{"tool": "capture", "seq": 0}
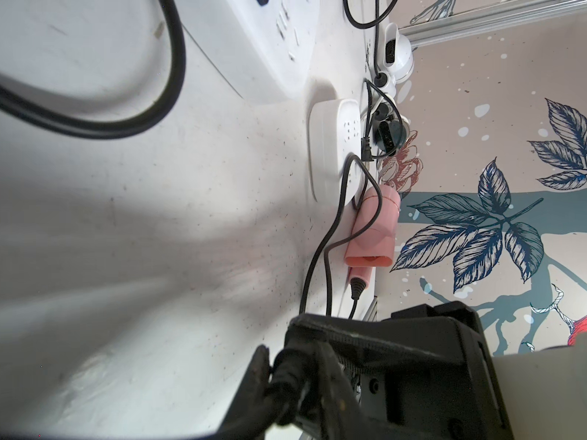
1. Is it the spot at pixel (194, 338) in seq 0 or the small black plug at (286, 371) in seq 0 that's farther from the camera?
The spot at pixel (194, 338) in seq 0
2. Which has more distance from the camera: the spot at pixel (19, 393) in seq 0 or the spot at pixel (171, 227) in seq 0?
The spot at pixel (171, 227) in seq 0
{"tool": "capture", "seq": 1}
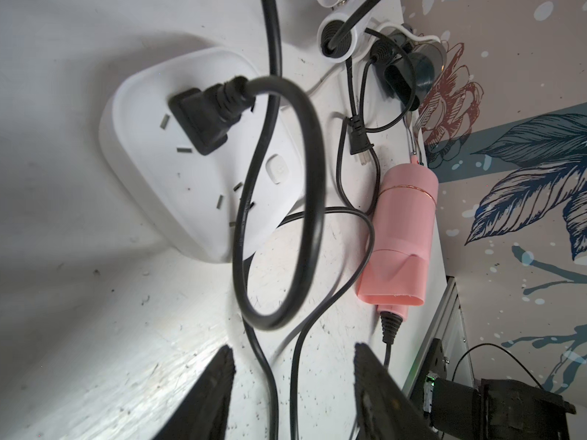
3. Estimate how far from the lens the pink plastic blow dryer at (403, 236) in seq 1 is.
9.9 inches
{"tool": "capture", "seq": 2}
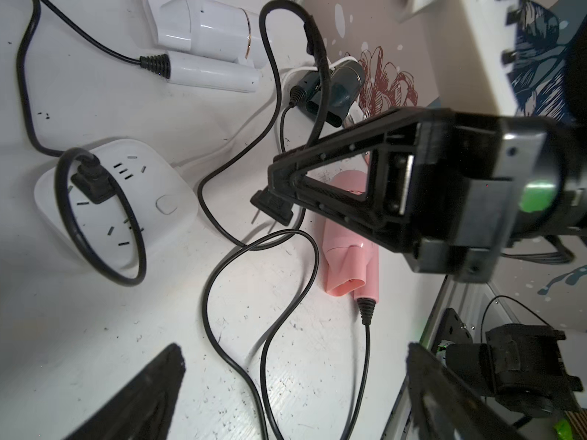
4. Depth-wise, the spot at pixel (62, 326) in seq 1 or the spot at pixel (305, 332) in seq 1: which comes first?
The spot at pixel (62, 326) in seq 1
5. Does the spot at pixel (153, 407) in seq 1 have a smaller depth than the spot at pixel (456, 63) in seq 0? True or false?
True
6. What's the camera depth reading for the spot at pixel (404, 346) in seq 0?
4.7 inches
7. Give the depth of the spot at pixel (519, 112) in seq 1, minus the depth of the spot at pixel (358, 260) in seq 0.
2.9 inches
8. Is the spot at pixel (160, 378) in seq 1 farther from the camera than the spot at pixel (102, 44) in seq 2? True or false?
False
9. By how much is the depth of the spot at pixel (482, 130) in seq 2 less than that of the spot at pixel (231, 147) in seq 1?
1.6 inches
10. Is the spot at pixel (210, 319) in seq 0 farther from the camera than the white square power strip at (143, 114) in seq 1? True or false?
True
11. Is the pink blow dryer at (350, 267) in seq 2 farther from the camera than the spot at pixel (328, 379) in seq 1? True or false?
True
